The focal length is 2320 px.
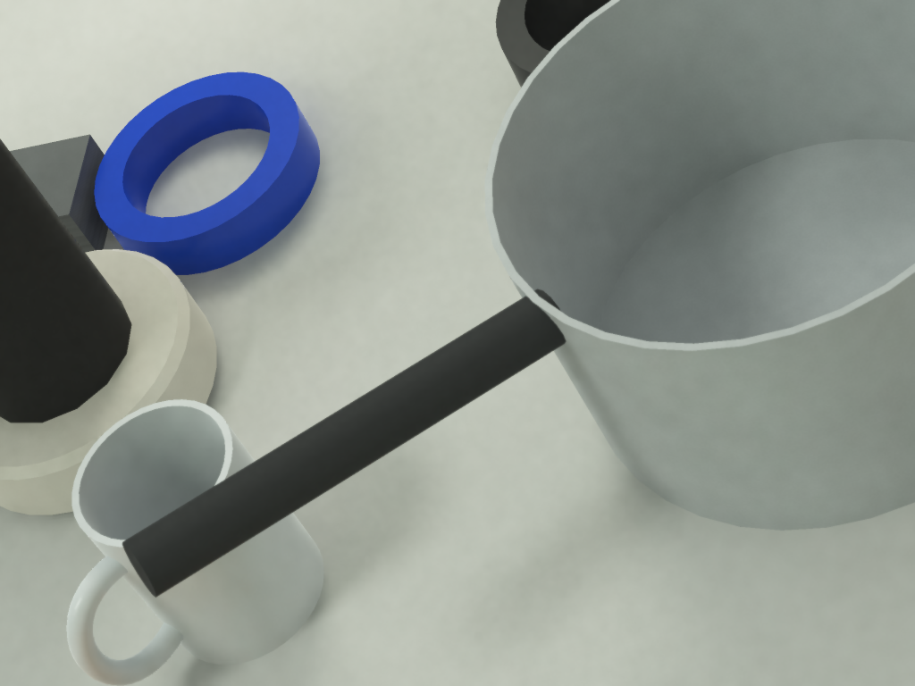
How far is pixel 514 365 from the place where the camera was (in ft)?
2.68

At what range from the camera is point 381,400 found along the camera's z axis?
2.628 ft

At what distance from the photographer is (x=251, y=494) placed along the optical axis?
30.86 inches

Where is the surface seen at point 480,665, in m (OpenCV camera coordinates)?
(0.009, 0.122, 0.875)

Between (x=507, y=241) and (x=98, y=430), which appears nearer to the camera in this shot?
(x=507, y=241)

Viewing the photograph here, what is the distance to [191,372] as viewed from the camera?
3.279ft

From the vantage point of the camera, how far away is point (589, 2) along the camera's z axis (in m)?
1.06

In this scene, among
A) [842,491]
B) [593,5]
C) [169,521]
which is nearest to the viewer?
[169,521]

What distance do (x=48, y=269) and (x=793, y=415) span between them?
0.33 meters

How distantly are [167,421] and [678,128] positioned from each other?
0.24 metres

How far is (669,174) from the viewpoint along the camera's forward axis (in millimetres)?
966

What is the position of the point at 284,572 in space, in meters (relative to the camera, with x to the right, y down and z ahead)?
(-0.067, 0.089, 0.901)

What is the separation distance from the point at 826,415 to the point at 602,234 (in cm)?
17.7

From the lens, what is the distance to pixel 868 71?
931 mm

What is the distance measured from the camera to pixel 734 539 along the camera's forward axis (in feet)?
2.85

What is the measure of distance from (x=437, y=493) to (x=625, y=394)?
13.5 cm

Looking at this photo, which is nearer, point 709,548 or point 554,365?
point 709,548

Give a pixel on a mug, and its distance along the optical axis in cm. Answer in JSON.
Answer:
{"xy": [215, 598], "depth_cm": 88.6}
